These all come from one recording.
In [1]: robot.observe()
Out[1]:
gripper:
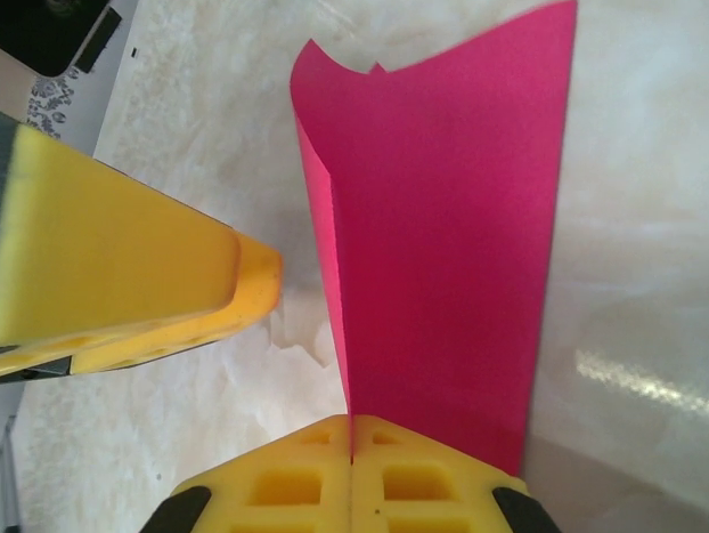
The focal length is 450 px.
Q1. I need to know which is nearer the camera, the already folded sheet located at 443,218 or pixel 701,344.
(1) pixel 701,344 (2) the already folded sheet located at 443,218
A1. 1

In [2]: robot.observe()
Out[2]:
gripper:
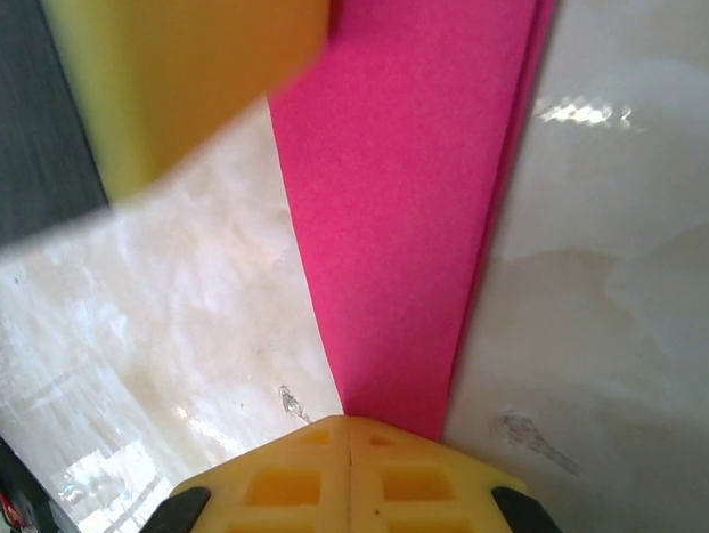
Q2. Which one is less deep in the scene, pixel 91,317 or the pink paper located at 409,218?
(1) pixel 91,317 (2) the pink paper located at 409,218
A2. 2

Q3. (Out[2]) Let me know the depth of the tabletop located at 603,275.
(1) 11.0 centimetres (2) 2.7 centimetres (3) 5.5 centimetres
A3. 3

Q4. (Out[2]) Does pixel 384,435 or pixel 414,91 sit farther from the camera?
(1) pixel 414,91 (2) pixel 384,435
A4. 2

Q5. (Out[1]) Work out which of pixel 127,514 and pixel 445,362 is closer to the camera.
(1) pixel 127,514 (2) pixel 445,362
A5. 2

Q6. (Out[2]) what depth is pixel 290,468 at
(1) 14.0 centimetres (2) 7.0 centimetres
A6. 2

